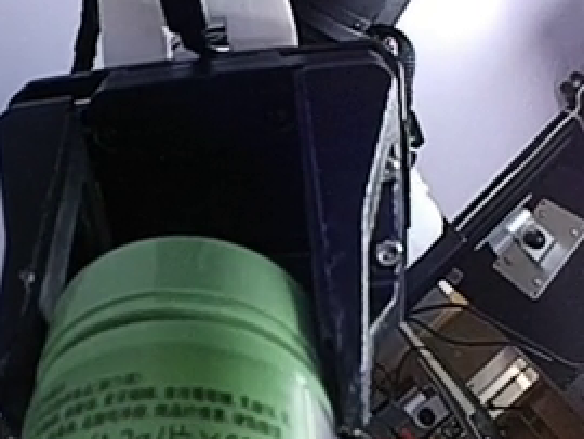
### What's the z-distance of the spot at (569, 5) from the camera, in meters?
Its depth is about 0.792 meters.

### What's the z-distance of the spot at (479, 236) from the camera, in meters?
Its depth is about 0.857 meters.

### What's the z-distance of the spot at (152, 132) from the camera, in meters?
Its depth is about 0.173 meters.

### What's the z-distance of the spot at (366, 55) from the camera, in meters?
Its depth is about 0.168 meters.

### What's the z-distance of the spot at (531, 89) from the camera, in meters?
Its depth is about 0.819 meters.

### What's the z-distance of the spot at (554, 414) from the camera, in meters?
Its depth is about 5.530 meters.

